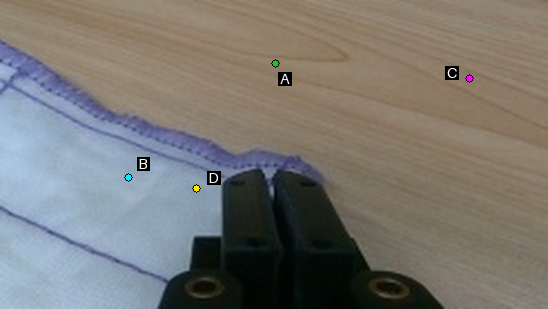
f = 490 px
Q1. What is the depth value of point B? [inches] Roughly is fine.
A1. approximately 5 inches

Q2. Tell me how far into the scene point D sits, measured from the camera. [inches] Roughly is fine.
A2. approximately 4 inches

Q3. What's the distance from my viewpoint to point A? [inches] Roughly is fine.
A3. approximately 6 inches

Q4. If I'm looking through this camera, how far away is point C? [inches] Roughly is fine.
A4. approximately 6 inches

